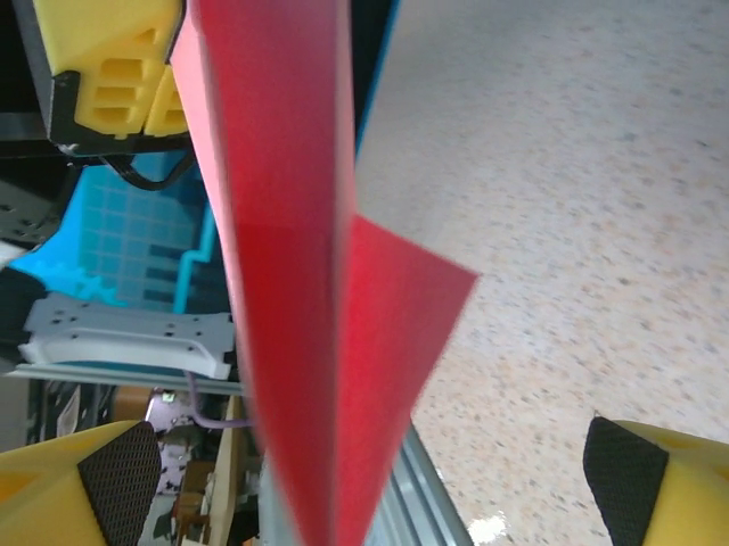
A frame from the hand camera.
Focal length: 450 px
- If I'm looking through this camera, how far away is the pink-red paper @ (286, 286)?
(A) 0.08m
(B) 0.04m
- (A) 0.08m
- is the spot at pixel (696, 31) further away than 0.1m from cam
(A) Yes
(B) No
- (A) Yes
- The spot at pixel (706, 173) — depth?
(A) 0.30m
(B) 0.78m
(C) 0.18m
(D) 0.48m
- (C) 0.18m
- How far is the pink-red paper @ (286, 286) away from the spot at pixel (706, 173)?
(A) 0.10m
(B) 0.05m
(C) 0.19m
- (C) 0.19m
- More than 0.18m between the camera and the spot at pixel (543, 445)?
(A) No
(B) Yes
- (B) Yes
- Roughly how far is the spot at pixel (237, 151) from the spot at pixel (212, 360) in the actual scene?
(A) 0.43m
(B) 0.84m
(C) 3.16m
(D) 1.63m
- (A) 0.43m
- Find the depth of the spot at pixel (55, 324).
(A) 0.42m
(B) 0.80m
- (A) 0.42m
